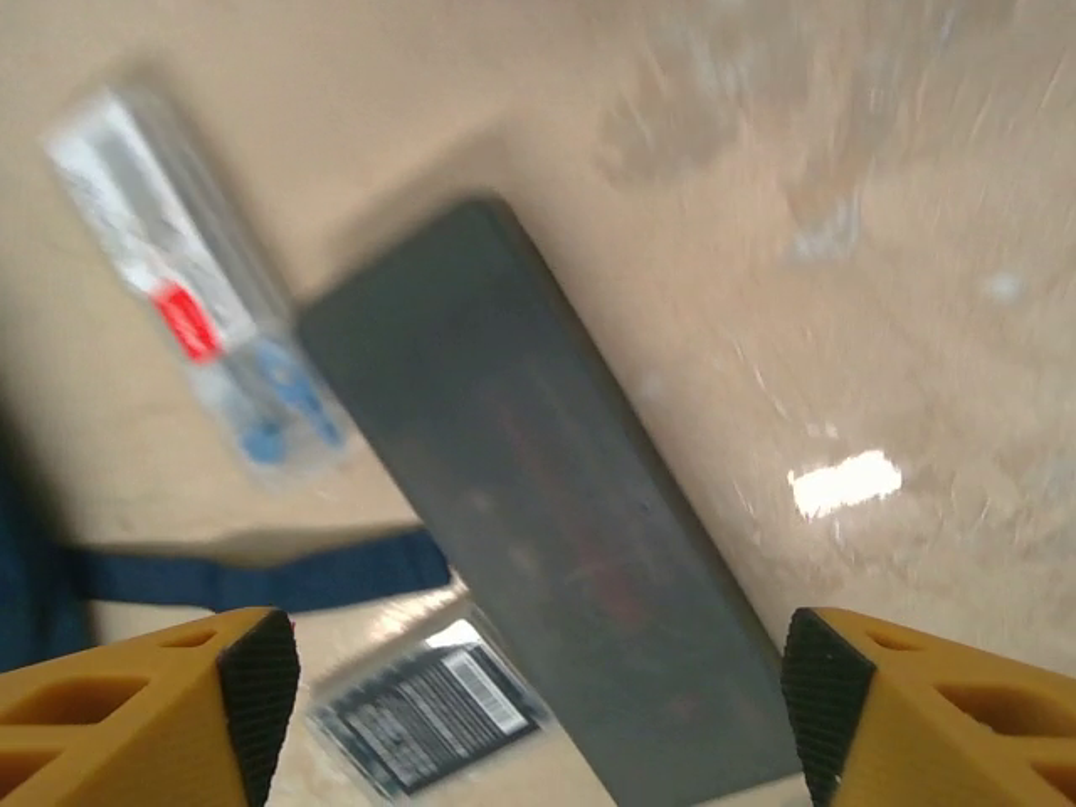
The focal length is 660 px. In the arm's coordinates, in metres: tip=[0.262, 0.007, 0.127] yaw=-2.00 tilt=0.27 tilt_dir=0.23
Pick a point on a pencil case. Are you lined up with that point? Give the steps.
Pencil case: at (522, 572)
Where the gripper would land: (602, 456)
Offset right in the picture ≈ -0.024 m
Offset up in the picture ≈ -0.039 m
Picture right, in the arm's axes = (cos(yaw), sin(yaw)) = (cos(-2.00), sin(-2.00)) = (-0.416, -0.909)
Picture up, in the arm's axes = (-sin(yaw), cos(yaw)) = (0.909, -0.416)
Move = offset right × picture right + offset up × picture up = -0.024 × (-0.416, -0.909) + (-0.039) × (0.909, -0.416) = (-0.025, 0.038) m
Goal = tip + move = (0.262, 0.007) + (-0.025, 0.038) = (0.237, 0.045) m
Distance to move = √((-0.025)² + 0.038²) = 0.045 m
Lined up (within 0.02 m)? 0.045 ≥ 0.02, so no
